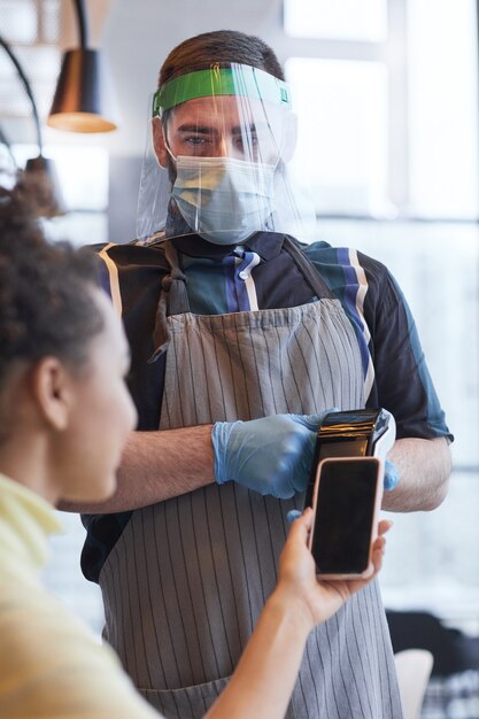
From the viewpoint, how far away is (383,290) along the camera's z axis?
164cm

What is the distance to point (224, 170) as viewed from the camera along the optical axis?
160 cm

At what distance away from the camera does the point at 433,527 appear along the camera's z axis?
4832mm

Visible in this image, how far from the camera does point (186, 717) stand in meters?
1.39

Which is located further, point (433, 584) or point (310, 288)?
point (433, 584)

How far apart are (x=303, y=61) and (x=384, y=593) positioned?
2.54 m

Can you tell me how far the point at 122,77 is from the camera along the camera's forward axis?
4715mm

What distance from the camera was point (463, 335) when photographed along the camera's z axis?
195 inches

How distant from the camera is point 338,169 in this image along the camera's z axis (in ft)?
16.1

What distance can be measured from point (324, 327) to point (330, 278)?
0.38 ft

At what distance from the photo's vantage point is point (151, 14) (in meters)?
4.75

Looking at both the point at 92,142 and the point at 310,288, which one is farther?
the point at 92,142

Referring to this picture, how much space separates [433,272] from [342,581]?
3.86 m

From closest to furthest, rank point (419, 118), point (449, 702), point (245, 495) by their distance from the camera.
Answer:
point (245, 495) → point (449, 702) → point (419, 118)

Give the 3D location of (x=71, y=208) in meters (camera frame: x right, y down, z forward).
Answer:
(-0.77, -0.69, 4.70)

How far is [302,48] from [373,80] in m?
0.38

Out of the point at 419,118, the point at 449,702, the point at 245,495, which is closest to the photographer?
the point at 245,495

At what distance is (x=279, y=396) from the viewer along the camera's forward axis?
154 cm

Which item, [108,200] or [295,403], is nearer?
[295,403]

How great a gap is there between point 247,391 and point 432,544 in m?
3.51

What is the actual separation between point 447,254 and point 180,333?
3.65 metres

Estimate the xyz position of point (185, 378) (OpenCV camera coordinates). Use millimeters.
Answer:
(-79, 28, 1510)

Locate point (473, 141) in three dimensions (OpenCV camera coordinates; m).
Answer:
(1.14, -1.06, 5.01)
